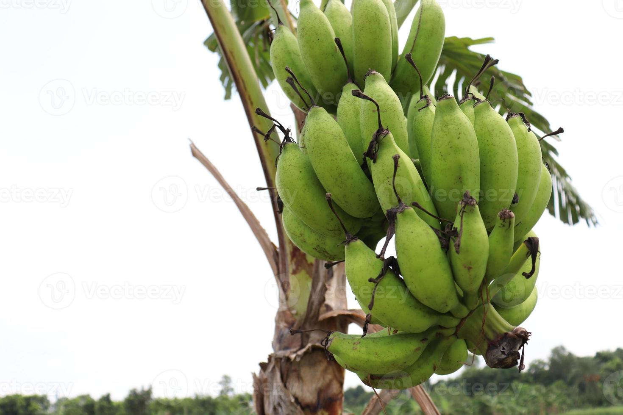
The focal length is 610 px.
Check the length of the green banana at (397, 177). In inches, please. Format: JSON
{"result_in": 5.3}
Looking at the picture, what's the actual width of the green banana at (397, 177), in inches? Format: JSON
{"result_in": 1.5}
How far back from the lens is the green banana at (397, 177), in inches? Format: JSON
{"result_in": 20.1}
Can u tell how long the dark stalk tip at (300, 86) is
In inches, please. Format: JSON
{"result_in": 1.8}
